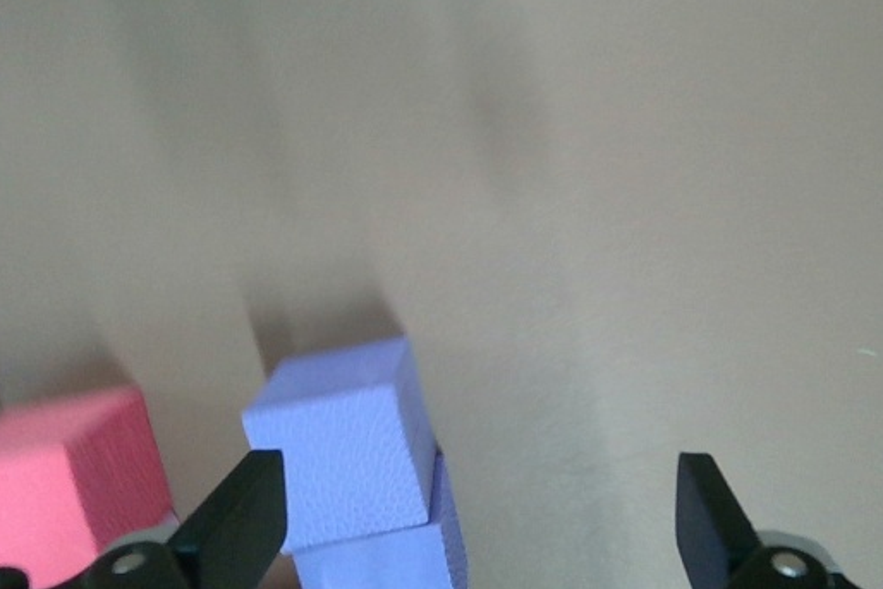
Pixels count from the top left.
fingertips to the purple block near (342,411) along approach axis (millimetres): 75
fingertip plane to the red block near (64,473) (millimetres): 79
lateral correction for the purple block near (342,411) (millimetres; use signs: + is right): -55
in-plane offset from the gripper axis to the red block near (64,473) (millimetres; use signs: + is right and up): -160, -32
